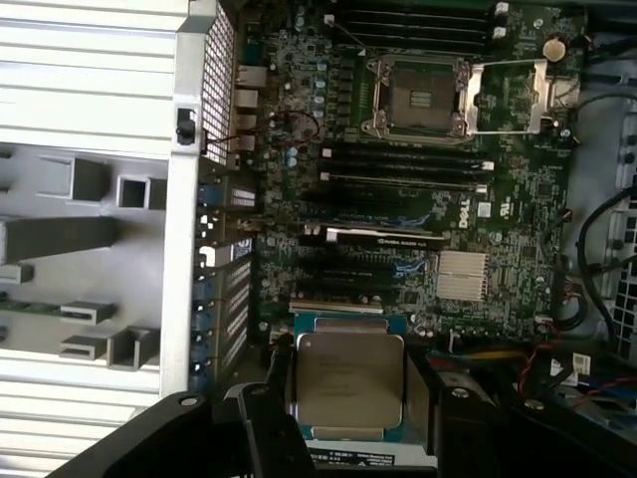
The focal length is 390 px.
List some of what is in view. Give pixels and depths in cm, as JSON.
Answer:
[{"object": "motherboard", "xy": [497, 218], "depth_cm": 36.6}]

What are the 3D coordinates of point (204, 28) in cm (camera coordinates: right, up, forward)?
(-6.3, 11.8, 21.4)

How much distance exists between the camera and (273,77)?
0.355m

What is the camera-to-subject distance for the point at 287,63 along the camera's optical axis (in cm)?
35.6

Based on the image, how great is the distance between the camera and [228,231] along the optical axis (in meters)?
0.272

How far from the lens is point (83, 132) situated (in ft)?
1.266

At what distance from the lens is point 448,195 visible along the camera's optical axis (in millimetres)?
364

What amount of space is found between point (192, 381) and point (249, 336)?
0.412 feet

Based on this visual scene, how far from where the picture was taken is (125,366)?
0.363 meters

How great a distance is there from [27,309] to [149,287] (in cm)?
11.7

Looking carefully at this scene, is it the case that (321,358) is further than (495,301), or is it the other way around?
(495,301)

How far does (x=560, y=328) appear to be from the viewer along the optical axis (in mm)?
373

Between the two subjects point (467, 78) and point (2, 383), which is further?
point (2, 383)

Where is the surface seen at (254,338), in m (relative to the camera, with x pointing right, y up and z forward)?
(-0.062, -0.090, 0.375)

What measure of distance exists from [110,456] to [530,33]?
0.427 meters

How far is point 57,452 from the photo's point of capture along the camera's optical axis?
1.374ft

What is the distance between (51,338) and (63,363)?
0.032 meters
